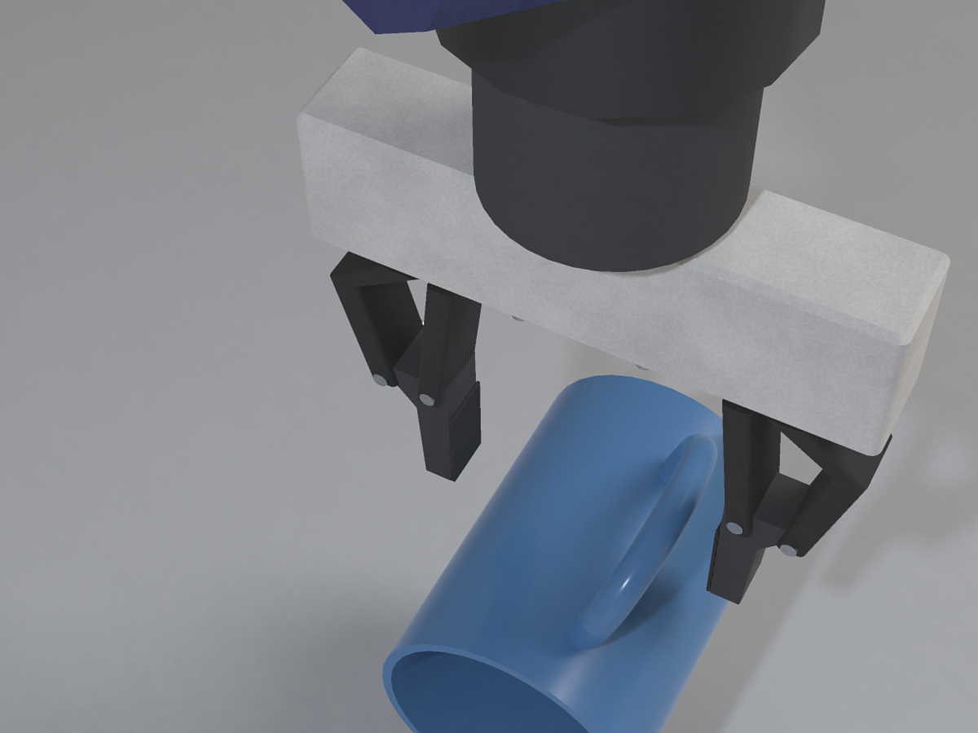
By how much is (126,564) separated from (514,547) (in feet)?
0.712

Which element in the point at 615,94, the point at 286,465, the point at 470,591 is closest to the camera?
the point at 615,94

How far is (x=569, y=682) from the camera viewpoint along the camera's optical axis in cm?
48.8

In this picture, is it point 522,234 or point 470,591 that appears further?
point 470,591

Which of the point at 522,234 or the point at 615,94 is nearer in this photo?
the point at 615,94

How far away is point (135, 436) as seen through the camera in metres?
0.736

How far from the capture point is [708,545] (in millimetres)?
529

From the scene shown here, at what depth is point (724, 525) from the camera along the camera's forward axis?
0.473 m

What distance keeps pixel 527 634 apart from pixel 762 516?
7.5cm

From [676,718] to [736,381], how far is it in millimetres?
230

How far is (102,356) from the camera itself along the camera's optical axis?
0.780 m

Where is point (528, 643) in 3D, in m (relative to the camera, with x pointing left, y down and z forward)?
(-0.011, 0.076, 0.491)

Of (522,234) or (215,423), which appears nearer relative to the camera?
(522,234)

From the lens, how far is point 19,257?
842 mm

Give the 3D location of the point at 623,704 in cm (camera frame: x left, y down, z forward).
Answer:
(-3.7, 9.4, 49.6)

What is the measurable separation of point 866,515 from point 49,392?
0.344 m

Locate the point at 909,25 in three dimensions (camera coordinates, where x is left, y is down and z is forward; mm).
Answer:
(-243, -198, 1033)

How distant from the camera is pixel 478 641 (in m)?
0.493

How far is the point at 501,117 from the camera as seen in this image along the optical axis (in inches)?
14.64

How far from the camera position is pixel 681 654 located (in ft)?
1.701

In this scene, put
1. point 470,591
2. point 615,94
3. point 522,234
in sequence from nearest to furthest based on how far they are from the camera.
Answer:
point 615,94, point 522,234, point 470,591

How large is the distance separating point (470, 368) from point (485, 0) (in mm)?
219

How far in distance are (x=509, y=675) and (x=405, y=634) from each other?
6.3 cm
